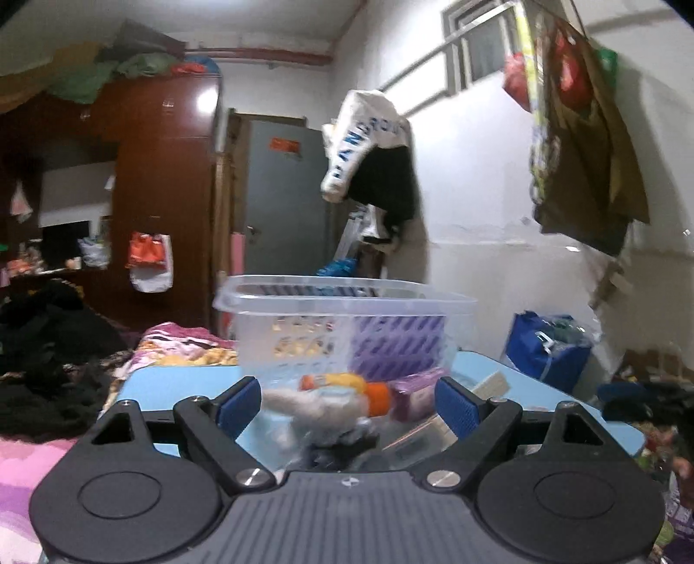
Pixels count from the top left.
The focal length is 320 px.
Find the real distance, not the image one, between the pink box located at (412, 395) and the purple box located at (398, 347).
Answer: 6 centimeters
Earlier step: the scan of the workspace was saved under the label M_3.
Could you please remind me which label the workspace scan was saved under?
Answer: The workspace scan was saved under the label M_3.
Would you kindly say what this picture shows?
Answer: A black two-fingered gripper with blue pads faces a light blue table holding a translucent plastic basket and a cluster of small items in a cluttered room.
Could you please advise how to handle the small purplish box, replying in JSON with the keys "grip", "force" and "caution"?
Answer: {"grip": "pinch it across two opposite sides", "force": "gentle", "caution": "avoid crushing it or knocking the items beside it"}
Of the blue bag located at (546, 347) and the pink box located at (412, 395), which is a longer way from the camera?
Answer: the blue bag
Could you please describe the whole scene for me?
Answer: In the foreground, a black gripper is open in front of a light blue surface with a translucent basket and several small colourful objects. Behind it are a tall dark brown wardrobe with things piled on top and a grey door. Clothes and bags hang along the white wall on the right, and dark fabric is heaped on the left.
